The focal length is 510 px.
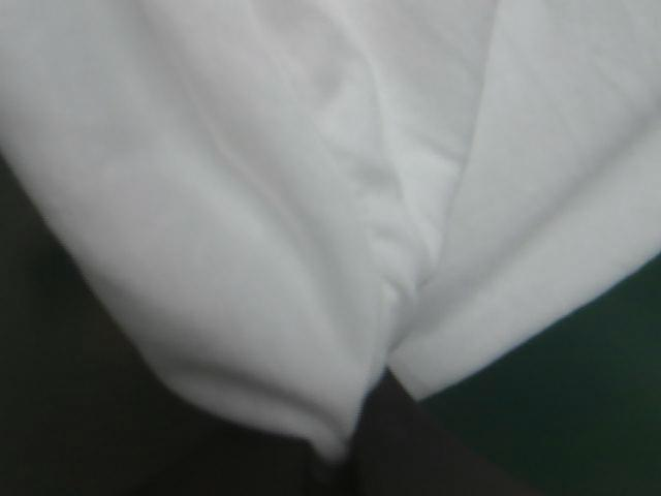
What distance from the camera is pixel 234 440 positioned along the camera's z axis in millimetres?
71

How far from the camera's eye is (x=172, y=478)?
0.061m

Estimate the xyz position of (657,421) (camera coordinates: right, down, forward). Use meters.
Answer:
(0.082, 0.050, 0.128)

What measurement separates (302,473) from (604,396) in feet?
0.309

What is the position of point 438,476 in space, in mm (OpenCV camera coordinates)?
(13, 30, 62)

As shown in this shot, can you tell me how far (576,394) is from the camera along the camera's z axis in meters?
0.124

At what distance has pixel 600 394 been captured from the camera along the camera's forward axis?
0.408 feet

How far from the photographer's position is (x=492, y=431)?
0.123m

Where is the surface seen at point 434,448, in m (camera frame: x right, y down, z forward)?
(0.014, 0.030, 0.069)

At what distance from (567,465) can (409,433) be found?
0.080 metres

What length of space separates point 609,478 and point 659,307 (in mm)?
49

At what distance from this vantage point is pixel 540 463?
12.8cm

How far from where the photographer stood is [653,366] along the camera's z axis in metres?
0.123

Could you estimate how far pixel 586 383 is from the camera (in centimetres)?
12.3

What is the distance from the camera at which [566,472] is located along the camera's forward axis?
130 millimetres
